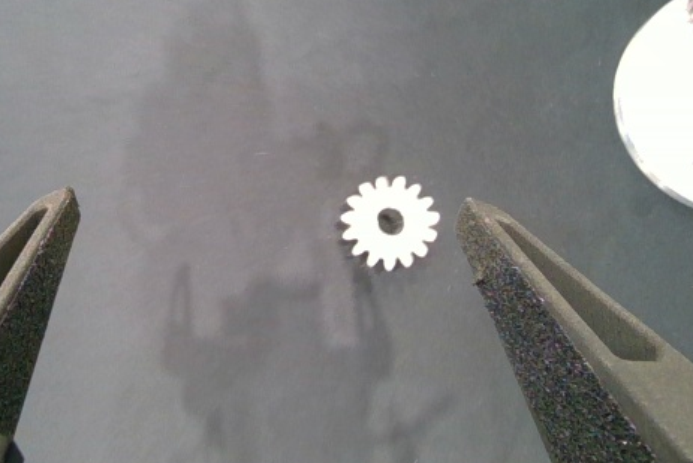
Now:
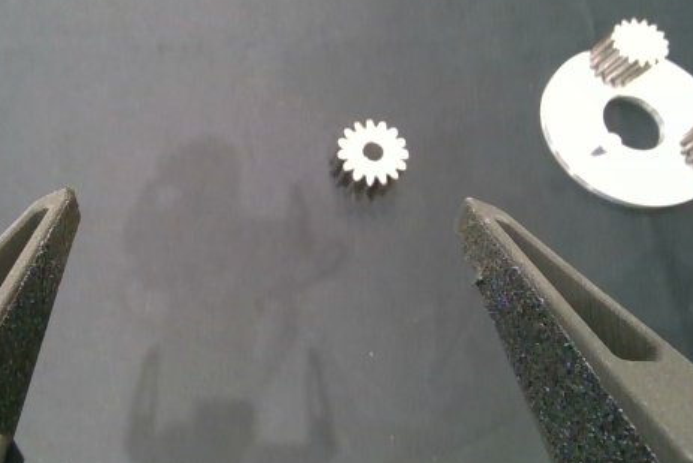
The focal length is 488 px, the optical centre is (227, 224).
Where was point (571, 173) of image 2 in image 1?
[662, 186]
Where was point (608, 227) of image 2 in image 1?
out of view
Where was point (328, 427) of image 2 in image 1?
out of view
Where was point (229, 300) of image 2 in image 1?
[237, 423]
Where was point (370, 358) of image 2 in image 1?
out of view
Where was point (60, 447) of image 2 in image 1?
out of view
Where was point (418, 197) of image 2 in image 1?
[455, 253]
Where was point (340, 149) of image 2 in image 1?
[346, 223]
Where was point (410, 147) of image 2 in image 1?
[439, 184]
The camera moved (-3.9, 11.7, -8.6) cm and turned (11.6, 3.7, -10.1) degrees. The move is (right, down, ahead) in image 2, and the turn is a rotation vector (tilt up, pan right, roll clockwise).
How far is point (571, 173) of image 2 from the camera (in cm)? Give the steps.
In image 1: (662, 186)
Lens distortion: small
Corrected for the turn = (662, 186) rotated by (-11.6, -3.7, 10.1) degrees = (608, 356)
Disparity in y = 356 - 173 = 183 px
Pixels from centre = 356 - 224 = 132 px
Depth = (focal length * move down - pixels from centre * move ahead) / disparity = (488 * 11.7 - 132 * (-8.6)) / 183 = (5709.6 - (-1135.2)) / 183 = 6844.8 / 183 = 37.4 cm
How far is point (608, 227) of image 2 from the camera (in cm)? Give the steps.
In image 1: out of view, so can't triangulate
Depth: about 36.4 cm
